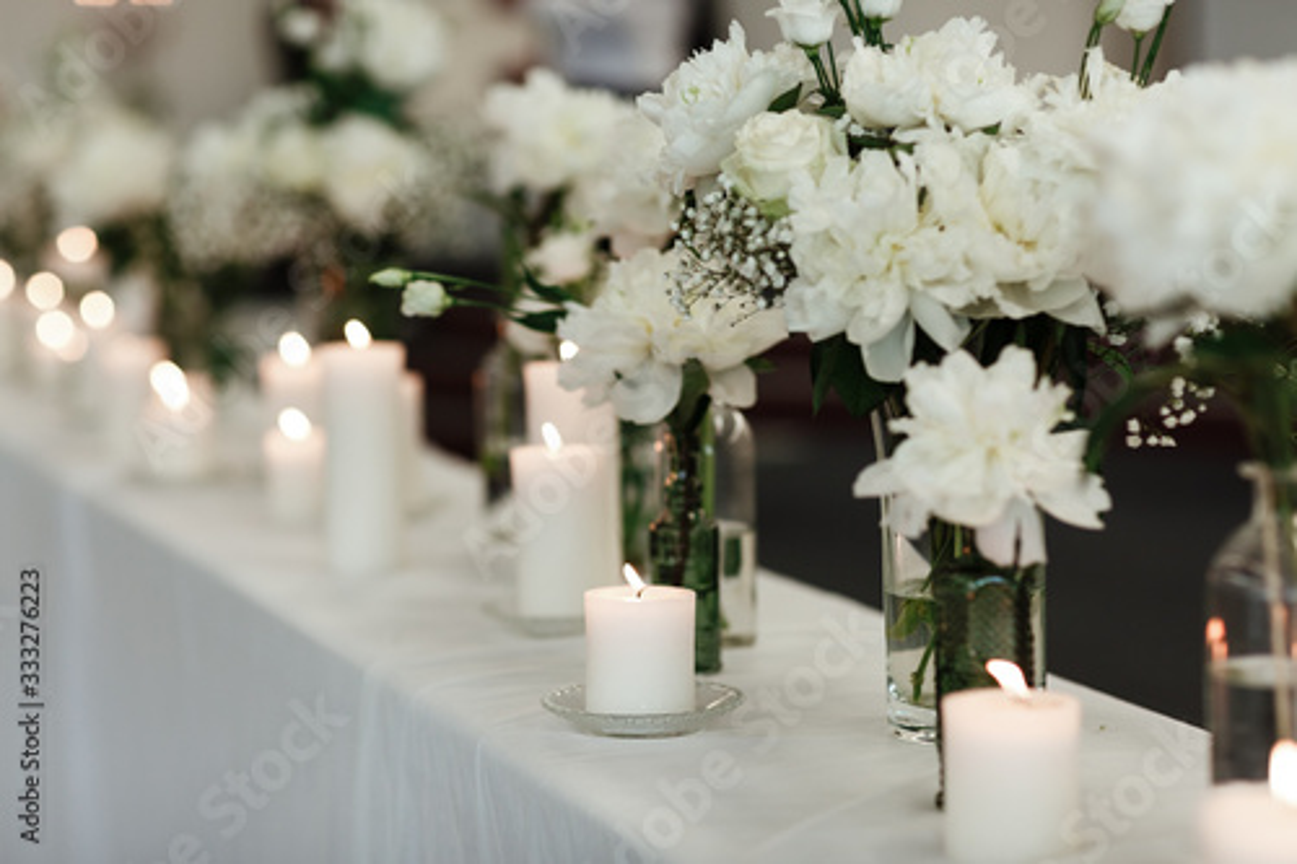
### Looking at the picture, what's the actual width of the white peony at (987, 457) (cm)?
Maybe 11.8 centimetres.

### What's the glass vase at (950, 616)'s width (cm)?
8.8 centimetres or so.

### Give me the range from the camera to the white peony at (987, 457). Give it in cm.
141.2 centimetres, roughly.

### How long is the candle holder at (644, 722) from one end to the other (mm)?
117 millimetres end to end.

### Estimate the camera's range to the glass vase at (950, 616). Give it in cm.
The camera is 150.2 centimetres from the glass vase at (950, 616).

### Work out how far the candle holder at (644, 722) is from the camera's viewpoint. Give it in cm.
The depth is 163.3 centimetres.

